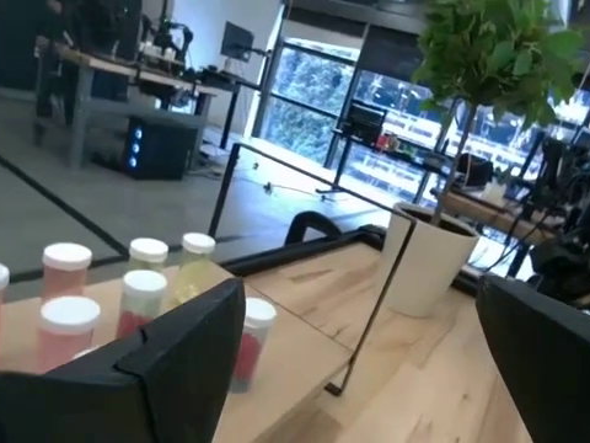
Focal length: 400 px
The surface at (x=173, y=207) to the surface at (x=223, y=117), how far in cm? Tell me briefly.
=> Roughly 223 centimeters.
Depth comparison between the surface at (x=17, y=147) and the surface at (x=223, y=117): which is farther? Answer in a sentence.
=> The surface at (x=223, y=117) is the farther one.
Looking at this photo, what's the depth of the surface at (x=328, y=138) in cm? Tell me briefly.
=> Roughly 487 centimeters from the viewpoint.
